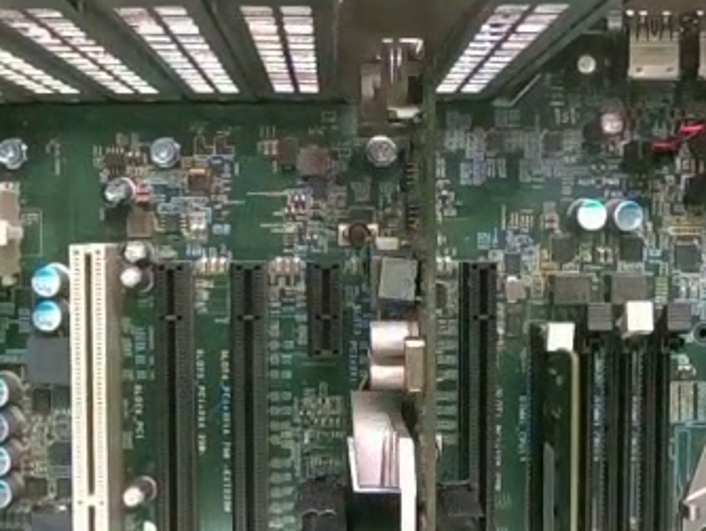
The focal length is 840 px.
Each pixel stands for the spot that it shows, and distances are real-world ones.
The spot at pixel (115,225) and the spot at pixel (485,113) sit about 4.1 inches from each other.
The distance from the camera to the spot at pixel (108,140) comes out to 8.8 inches.
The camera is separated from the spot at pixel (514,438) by 9.0 inches.
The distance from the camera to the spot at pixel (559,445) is 8.2 inches.
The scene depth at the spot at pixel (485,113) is 8.9 inches.
